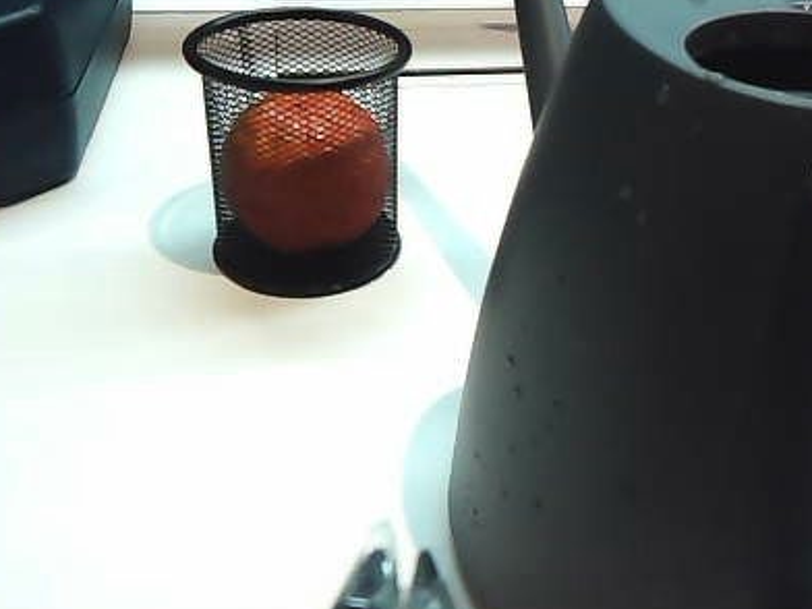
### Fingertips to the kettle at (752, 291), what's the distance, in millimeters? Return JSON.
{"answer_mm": 112}

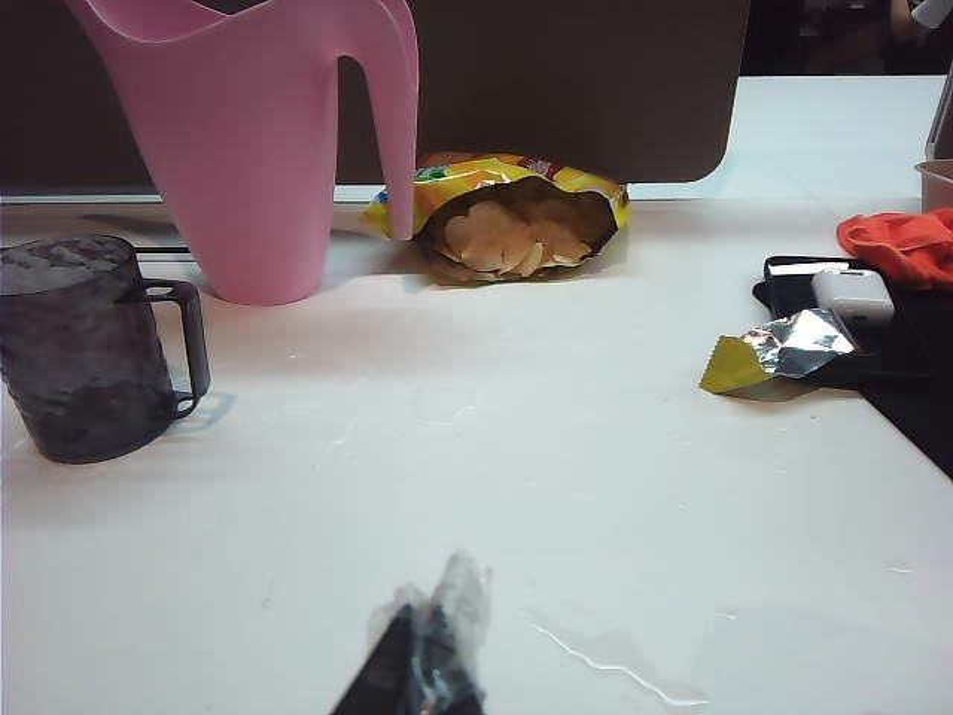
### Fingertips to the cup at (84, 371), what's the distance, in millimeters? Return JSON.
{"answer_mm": 300}

